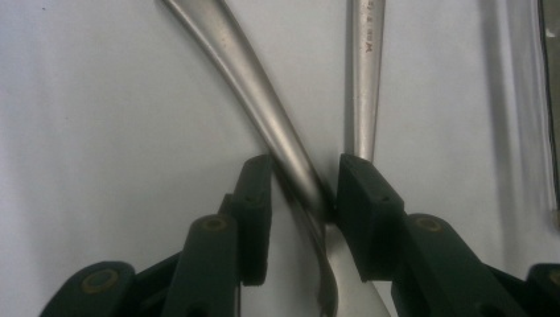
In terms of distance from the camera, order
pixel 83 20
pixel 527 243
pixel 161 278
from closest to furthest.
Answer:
pixel 161 278 < pixel 83 20 < pixel 527 243

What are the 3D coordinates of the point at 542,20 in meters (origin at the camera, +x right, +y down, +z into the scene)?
(0.104, -0.055, 0.114)

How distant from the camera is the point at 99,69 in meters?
0.102

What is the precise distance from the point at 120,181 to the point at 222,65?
57 mm

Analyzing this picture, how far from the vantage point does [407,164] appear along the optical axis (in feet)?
0.380

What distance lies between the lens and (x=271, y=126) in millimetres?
105

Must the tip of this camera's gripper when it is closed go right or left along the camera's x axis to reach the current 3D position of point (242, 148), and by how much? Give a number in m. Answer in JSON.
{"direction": "left", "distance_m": 0.023}

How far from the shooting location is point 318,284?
11.5 centimetres

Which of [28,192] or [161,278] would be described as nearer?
[161,278]

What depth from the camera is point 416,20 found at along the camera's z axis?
0.112 m

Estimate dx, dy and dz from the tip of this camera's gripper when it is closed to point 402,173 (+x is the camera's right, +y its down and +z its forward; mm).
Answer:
(41, 0, 3)

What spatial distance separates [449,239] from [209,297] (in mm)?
50

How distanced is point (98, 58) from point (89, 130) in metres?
0.026

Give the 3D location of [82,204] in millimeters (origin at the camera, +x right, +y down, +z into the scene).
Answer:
(-72, 17, 104)

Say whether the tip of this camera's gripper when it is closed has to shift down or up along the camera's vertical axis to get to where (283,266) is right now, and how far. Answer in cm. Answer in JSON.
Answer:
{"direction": "down", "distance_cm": 3.6}

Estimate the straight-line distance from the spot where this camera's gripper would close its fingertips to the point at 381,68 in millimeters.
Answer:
52

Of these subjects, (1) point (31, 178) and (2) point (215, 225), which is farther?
(1) point (31, 178)

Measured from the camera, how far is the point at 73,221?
4.11 inches

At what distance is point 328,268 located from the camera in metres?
0.103

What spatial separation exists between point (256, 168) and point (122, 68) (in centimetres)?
6.4

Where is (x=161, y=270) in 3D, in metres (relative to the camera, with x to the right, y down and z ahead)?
(-0.026, 0.024, 0.063)

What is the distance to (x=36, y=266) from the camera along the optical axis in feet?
0.342

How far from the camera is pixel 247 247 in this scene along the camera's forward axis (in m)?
0.068

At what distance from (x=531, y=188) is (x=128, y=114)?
0.544 ft

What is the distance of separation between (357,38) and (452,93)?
4.5cm

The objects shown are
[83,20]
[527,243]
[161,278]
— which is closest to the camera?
[161,278]
